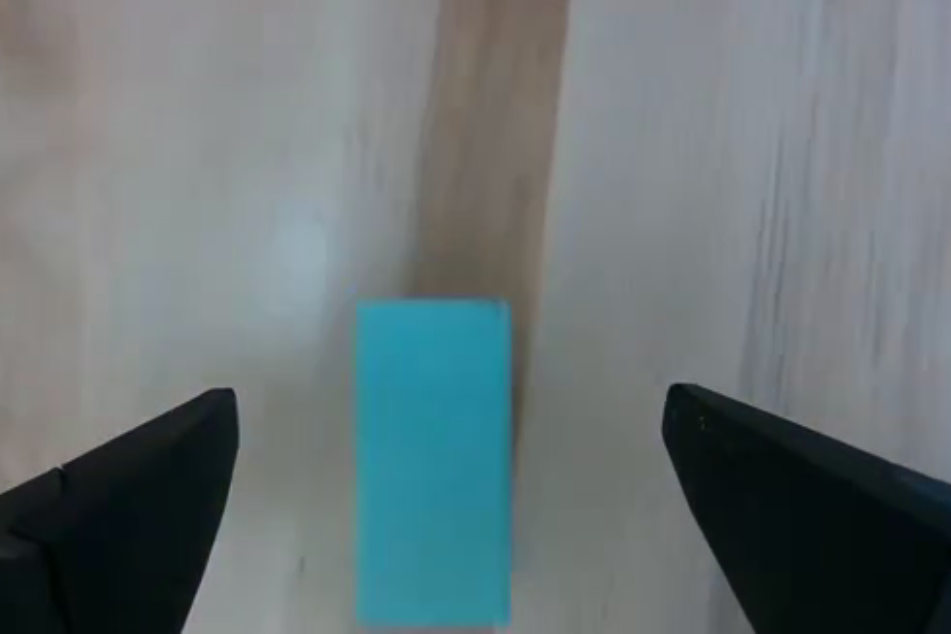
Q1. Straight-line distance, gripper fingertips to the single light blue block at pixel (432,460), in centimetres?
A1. It measures 1.3 cm.

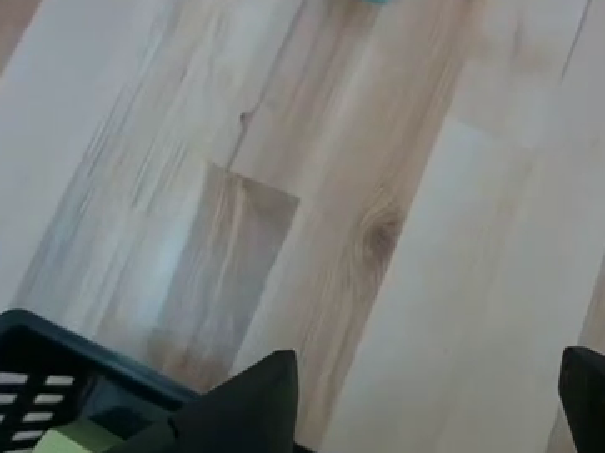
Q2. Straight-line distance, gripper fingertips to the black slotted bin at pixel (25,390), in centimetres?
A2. It measures 14.1 cm.

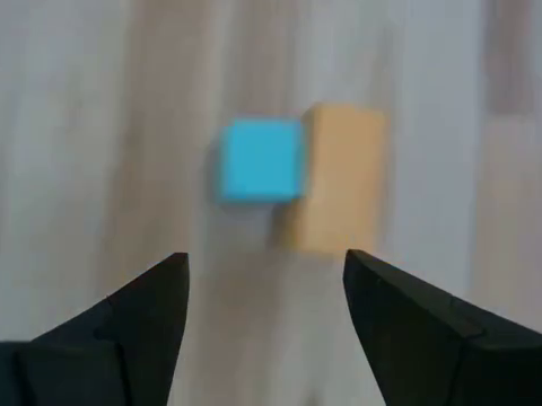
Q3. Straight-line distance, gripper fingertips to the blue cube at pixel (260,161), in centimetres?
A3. It measures 4.6 cm.

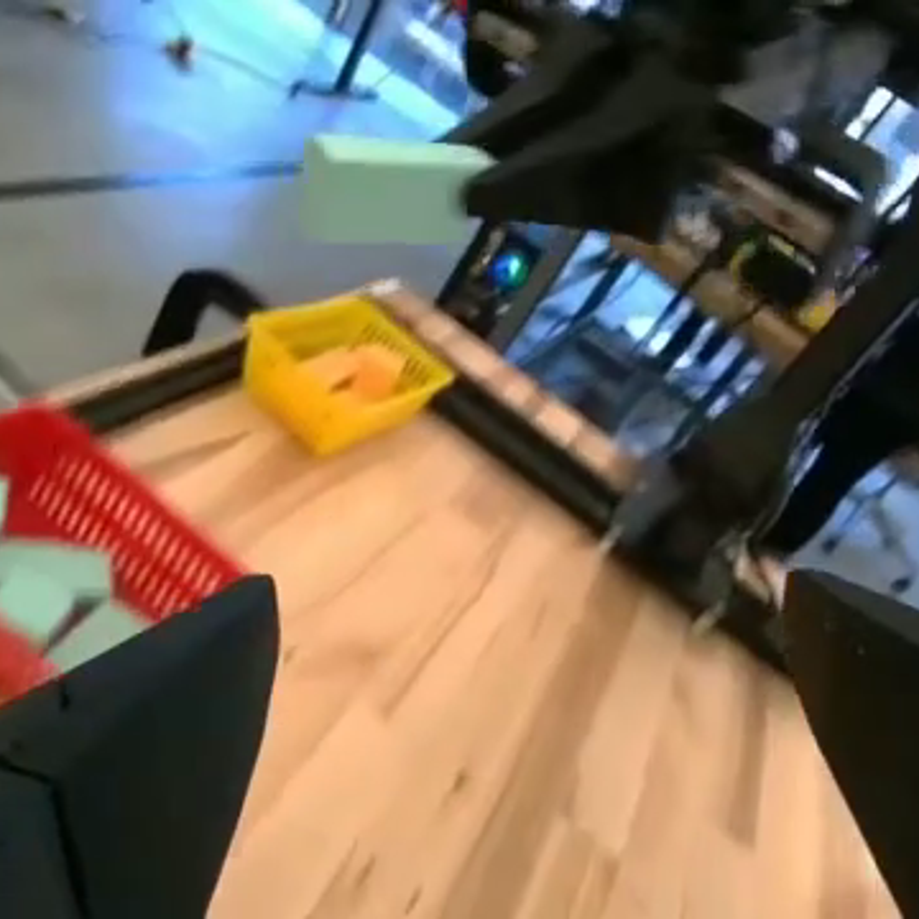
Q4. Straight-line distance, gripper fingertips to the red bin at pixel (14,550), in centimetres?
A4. It measures 36.9 cm.

